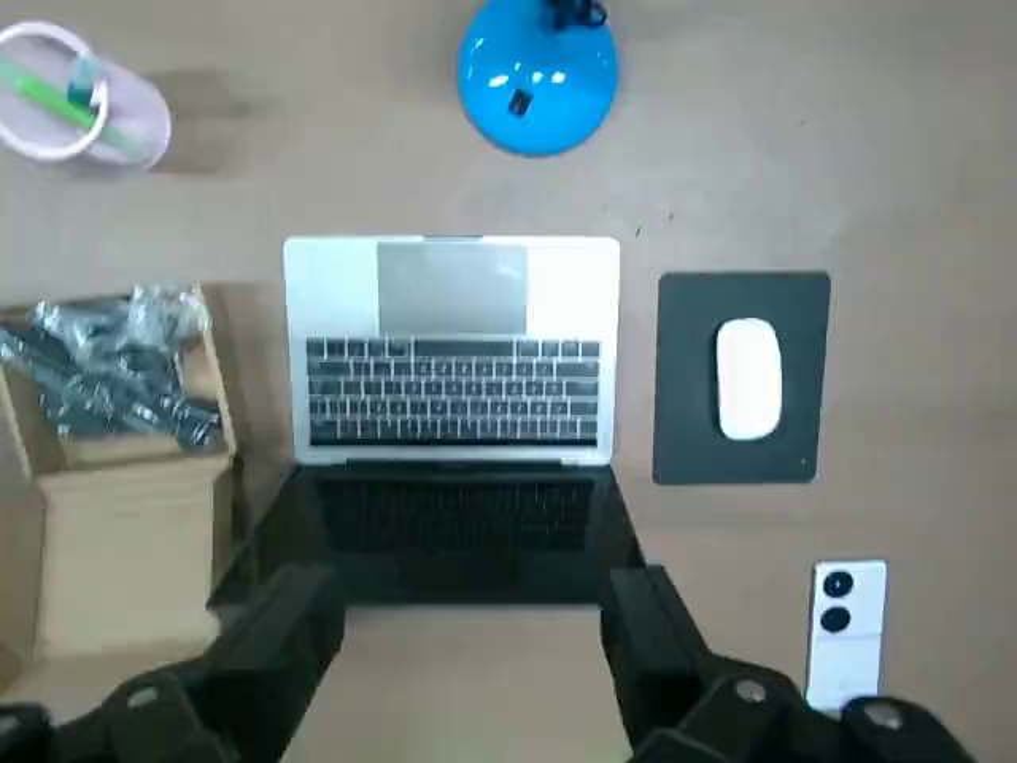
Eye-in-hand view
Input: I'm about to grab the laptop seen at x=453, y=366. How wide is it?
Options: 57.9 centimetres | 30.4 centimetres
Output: 30.4 centimetres
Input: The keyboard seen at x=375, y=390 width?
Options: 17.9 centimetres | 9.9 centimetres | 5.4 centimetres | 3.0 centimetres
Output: 9.9 centimetres
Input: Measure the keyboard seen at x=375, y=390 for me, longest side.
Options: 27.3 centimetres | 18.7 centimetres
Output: 27.3 centimetres
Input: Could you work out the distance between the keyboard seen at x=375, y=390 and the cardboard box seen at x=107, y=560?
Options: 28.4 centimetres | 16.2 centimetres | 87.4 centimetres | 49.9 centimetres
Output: 28.4 centimetres
